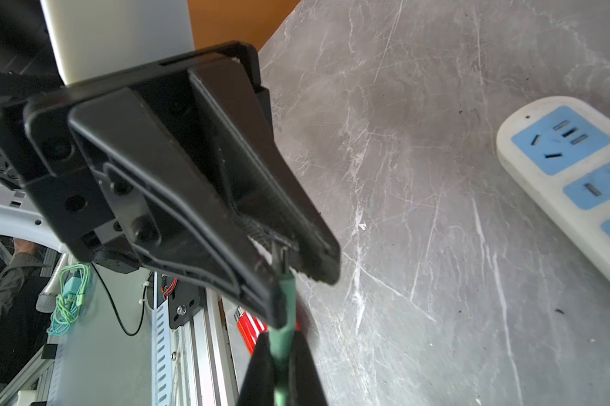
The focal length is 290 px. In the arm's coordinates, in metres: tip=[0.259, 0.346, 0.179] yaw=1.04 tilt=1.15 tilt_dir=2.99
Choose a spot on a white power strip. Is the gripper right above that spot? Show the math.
White power strip: at (597, 179)
Spot straight below the gripper: (433, 364)
Offset right in the picture: about 0.114 m
Offset up in the picture: about 0.081 m
Picture right, in the arm's axes = (cos(yaw), sin(yaw)) = (cos(1.04), sin(1.04)) = (0.506, 0.862)
Picture up, in the arm's axes = (-sin(yaw), cos(yaw)) = (-0.862, 0.506)
Move = offset right * picture right + offset up * picture up = 0.114 * (0.506, 0.862) + 0.081 * (-0.862, 0.506) = (-0.012, 0.139) m
Goal = tip + move = (0.259, 0.346) + (-0.012, 0.139) = (0.247, 0.485) m
Length of the move = sqrt((-0.012)^2 + 0.139^2) = 0.140 m
Lined up (within 0.02 m)? 0.140 >= 0.02, so no
